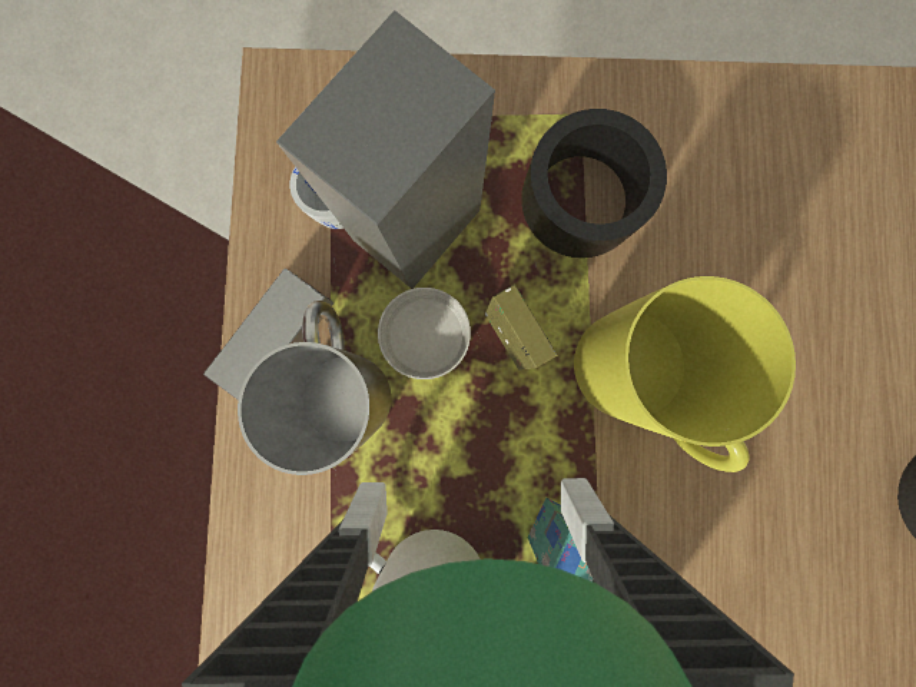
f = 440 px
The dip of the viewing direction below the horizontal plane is 86°.
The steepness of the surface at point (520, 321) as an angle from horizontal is 1°.
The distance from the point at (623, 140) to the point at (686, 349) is 170 mm.
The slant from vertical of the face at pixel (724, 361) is 1°.
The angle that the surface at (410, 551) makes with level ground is 87°.
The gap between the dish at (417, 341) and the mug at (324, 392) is 10 mm.
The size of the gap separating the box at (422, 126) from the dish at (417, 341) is 5 mm.
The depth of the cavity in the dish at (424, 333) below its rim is 23 mm.
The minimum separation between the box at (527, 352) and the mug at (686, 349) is 29 mm.
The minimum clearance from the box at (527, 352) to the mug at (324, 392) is 94 mm.
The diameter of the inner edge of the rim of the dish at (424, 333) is 69 mm.
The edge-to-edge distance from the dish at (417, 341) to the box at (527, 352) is 16 mm.
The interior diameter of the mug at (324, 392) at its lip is 74 mm.
